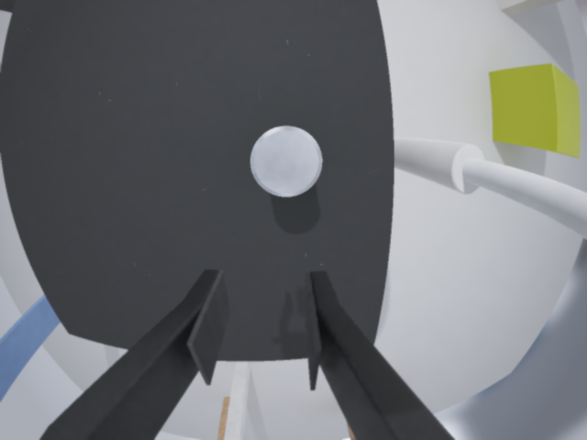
Q: Say how far the can @ 286,161 is from the spot at 452,116. Report lengths in meters.
A: It comes to 1.371 m.
Q: how far is the spot at 195,12 from the spot at 547,204 in real life
Report lengths in meters.
A: It's about 0.531 m.
Q: Is the spot at 195,12 or is the spot at 417,172 the farther one from the camera?
A: It's the spot at 417,172.
